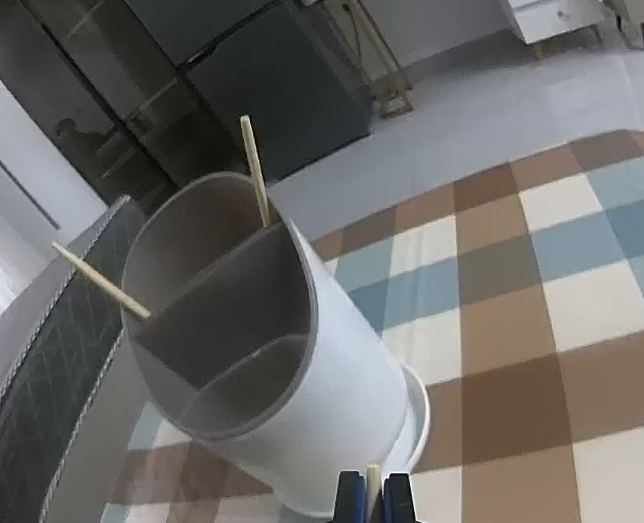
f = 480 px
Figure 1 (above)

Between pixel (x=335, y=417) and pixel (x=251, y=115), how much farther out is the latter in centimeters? 161.8 cm, approximately.
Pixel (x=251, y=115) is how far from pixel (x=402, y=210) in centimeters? 148.8 cm
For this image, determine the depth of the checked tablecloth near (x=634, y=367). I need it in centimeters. The camera is 21.8 cm from the checked tablecloth near (x=634, y=367).
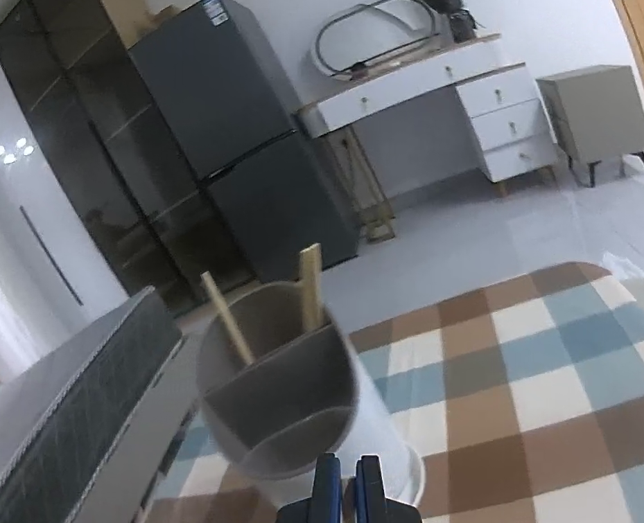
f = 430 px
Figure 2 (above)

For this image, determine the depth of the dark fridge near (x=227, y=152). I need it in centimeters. 182.1 cm from the camera.
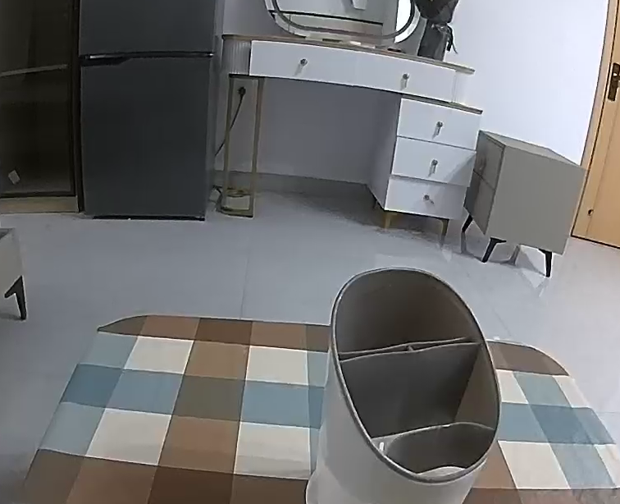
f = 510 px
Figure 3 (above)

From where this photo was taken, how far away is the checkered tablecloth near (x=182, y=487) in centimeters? It's roughly 34.6 cm from the lens.
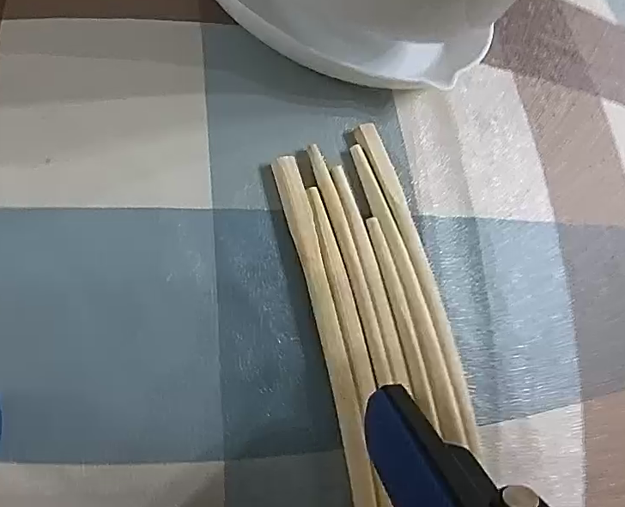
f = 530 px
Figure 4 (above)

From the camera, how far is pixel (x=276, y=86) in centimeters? Looks like 15.4 cm.
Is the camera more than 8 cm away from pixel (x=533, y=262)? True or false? true
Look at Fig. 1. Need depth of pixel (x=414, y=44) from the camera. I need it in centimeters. About 209.0 cm.
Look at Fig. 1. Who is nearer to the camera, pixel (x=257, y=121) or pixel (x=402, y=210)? Pixel (x=402, y=210) is in front.
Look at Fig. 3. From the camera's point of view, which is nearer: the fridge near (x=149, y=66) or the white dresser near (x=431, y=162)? Should be the fridge.
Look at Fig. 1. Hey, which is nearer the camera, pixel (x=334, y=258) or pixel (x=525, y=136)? The closer one is pixel (x=334, y=258).
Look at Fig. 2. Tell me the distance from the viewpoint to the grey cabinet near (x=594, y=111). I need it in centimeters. It's roughly 137.4 cm from the lens.
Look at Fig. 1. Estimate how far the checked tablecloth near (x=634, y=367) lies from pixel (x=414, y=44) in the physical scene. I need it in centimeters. Around 218.1 cm.
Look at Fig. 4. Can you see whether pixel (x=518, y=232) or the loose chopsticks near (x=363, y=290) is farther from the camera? Pixel (x=518, y=232), by depth.
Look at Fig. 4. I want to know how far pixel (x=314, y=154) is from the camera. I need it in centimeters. Somewhere near 14.9 cm.
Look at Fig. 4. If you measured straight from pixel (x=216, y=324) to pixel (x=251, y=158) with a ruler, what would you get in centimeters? Around 4.7 cm.
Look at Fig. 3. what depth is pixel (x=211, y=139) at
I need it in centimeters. 188.1 cm from the camera.
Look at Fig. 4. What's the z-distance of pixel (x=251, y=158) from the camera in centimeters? 14.4 cm.
